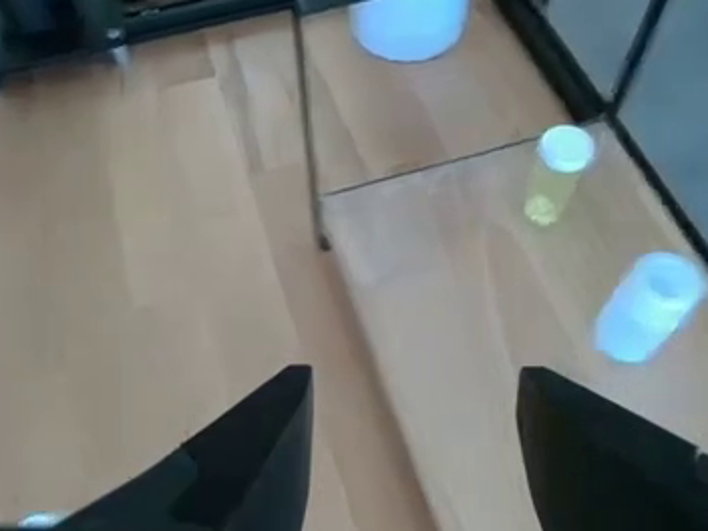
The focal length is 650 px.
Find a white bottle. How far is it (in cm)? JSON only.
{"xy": [658, 294], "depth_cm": 29.5}
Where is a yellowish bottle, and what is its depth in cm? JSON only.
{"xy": [564, 159], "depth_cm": 33.3}
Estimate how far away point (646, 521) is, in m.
0.067
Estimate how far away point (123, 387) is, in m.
0.387
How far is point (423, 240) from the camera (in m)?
0.379
